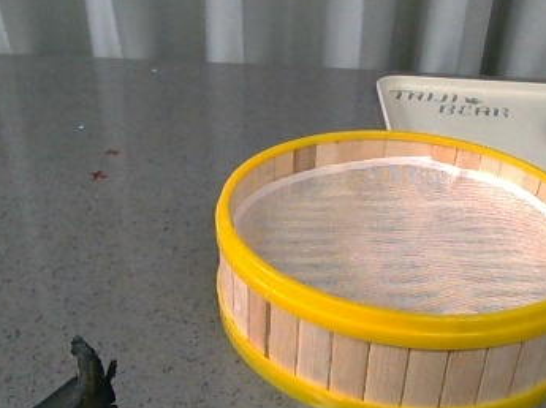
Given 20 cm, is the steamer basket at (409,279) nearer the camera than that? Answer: no
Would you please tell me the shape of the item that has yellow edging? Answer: Round, with low sides
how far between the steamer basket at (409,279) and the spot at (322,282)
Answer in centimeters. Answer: 5.2
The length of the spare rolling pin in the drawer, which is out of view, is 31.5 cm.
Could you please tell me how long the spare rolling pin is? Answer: 31.5 cm
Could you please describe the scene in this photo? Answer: A round wooden basket with yellow rims and a cloth-like lining sits on a speckled grey surface. Behind it is a pale tray with lettering on it, and a light grey curtain hangs across the background. A dark object, probably part of the gripper, shows at the bottom left.
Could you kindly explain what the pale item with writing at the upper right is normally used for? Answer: It looks like a tray, which is normally used for holding or carrying things.
